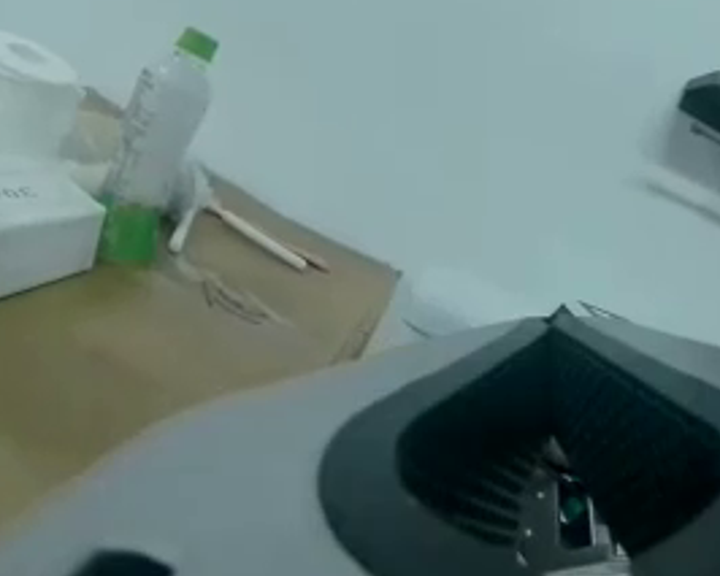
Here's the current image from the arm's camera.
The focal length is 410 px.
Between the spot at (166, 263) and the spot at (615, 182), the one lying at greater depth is the spot at (615, 182).
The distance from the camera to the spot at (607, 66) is 0.437 meters.
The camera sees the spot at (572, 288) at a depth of 0.546 meters.
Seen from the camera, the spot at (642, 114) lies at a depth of 0.445 meters.
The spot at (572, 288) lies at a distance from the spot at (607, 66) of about 0.335 meters.
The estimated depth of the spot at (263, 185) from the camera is 0.607 meters.
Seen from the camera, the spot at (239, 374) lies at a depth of 0.307 meters.
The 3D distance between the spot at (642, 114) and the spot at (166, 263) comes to 0.604 meters.
